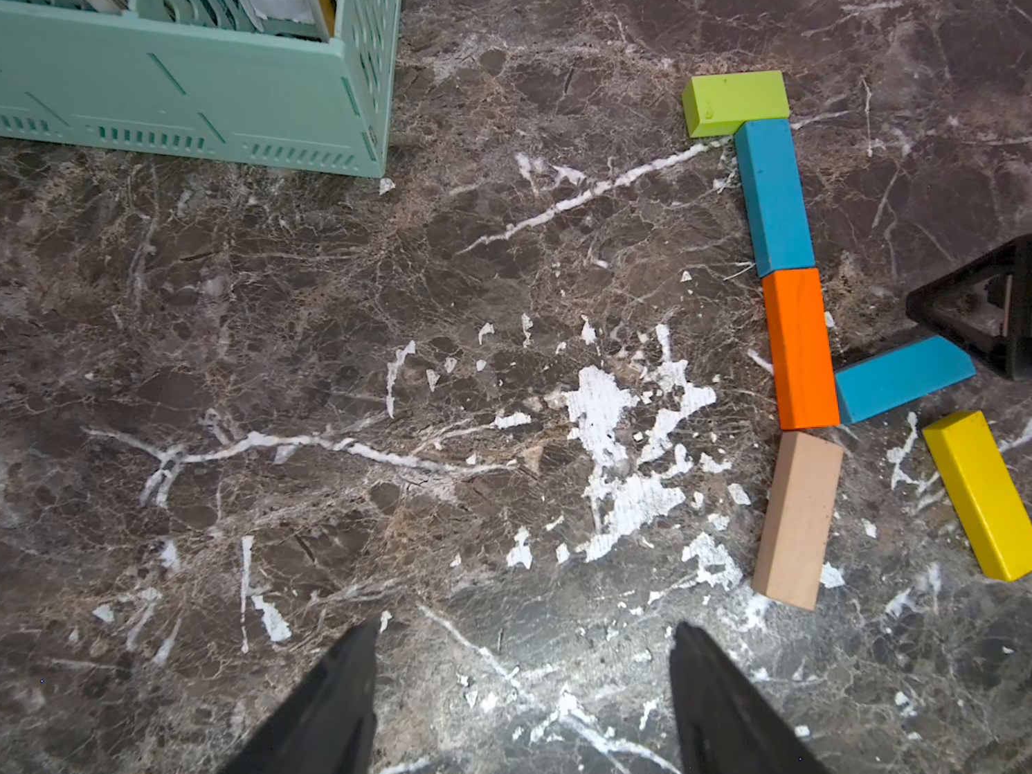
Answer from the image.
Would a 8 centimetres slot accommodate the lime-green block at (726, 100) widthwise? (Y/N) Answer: Y
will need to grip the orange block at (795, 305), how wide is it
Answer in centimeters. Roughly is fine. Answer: 3 centimetres
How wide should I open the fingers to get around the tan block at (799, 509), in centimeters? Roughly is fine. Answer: 3 centimetres
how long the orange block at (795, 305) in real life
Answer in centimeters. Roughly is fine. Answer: 9 centimetres
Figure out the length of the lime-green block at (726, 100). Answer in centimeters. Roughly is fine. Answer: 6 centimetres
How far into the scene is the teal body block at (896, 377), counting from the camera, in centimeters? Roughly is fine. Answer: 28 centimetres
